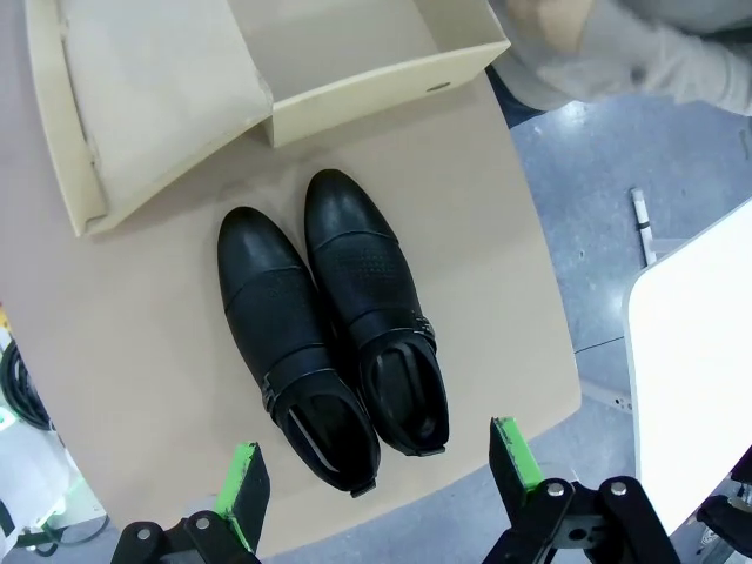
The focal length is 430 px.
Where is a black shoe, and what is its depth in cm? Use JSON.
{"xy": [358, 264], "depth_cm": 36.1}
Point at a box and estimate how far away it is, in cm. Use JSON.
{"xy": [139, 123], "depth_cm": 33.5}
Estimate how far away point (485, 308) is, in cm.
45.3
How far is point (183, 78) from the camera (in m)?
0.288
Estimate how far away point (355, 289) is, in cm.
35.2
